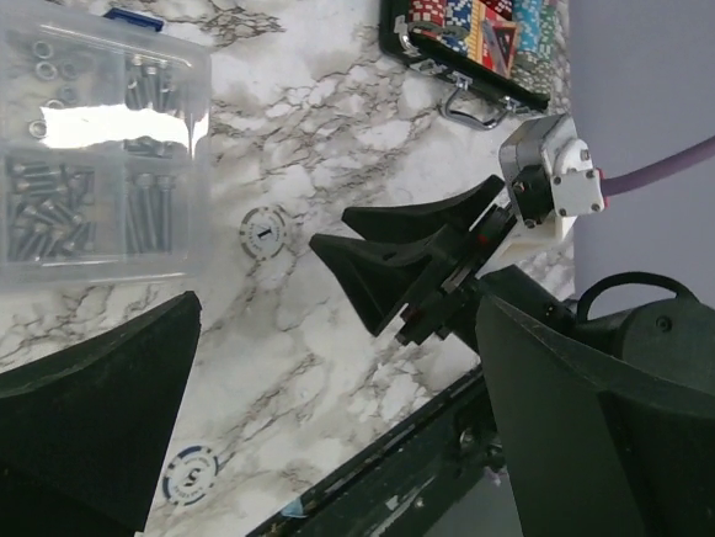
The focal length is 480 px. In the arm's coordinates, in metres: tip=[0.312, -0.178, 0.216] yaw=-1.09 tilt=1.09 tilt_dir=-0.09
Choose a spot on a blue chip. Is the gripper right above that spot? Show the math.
Blue chip: pixel (191, 477)
Where the gripper would land: (113, 273)
Offset right in the picture ≈ 0.049 m
Offset up in the picture ≈ -0.145 m
Picture right, in the arm's axes = (cos(yaw), sin(yaw)) = (cos(-1.09), sin(-1.09)) = (0.462, -0.887)
Picture up, in the arm's axes = (-sin(yaw), cos(yaw)) = (0.887, 0.462)
Move = offset right * picture right + offset up * picture up = 0.049 * (0.462, -0.887) + (-0.145) * (0.887, 0.462) = (-0.106, -0.110) m
Target = tip + move = (0.312, -0.178) + (-0.106, -0.110) = (0.206, -0.288) m
Distance to move = sqrt((-0.106)^2 + (-0.110)^2) = 0.153 m
Lined up (within 0.02 m)? 0.153 >= 0.02, so no
